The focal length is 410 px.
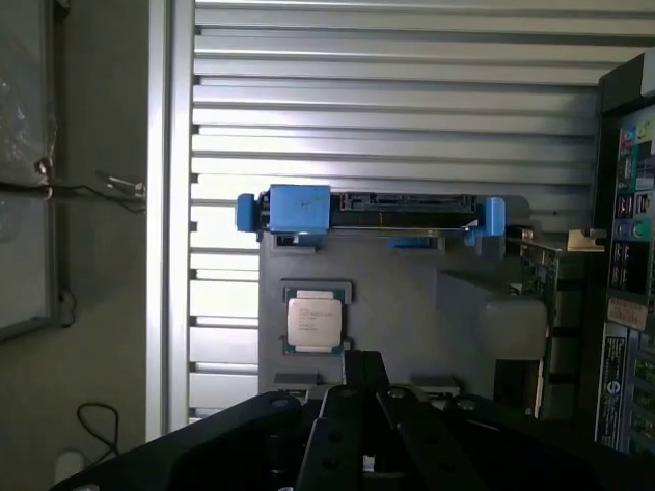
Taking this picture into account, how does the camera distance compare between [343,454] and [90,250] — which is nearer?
[343,454]

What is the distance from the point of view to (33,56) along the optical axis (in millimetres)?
1078

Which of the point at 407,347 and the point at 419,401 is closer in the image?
the point at 419,401

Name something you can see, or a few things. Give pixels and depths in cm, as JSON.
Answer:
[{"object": "processor chip", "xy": [314, 318], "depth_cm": 31.9}]

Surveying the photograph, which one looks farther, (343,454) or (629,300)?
(629,300)

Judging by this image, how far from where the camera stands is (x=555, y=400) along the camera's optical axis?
0.34 metres

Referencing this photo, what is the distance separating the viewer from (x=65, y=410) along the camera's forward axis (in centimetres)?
120.8

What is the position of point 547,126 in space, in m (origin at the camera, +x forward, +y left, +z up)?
(0.333, -0.180, 0.098)

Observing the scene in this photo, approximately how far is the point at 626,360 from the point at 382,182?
237 mm

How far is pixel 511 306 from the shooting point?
19.3cm

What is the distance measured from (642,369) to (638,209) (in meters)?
0.12

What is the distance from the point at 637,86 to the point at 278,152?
10.25 inches

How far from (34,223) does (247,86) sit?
3.379 feet

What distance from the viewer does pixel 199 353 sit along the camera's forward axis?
346mm

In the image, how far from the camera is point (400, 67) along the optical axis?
33.4cm

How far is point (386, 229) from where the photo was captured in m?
0.18

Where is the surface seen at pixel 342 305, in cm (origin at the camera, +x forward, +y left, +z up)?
(32.2, -1.1, -4.7)

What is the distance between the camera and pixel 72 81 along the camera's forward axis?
116.8 centimetres
